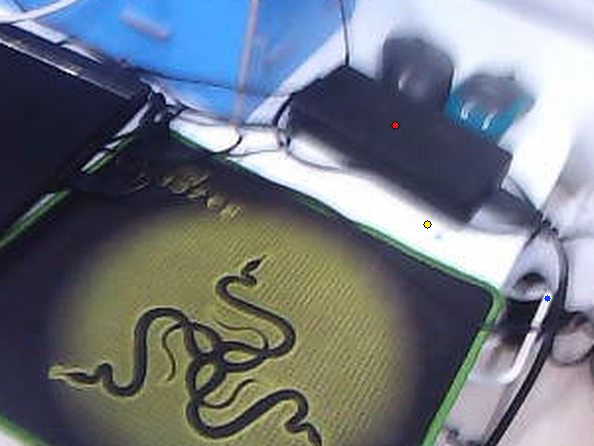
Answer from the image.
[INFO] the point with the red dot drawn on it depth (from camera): 66 cm
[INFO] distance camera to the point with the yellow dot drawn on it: 63 cm
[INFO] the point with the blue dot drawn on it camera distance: 62 cm
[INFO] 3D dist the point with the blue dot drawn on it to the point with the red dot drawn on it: 16 cm
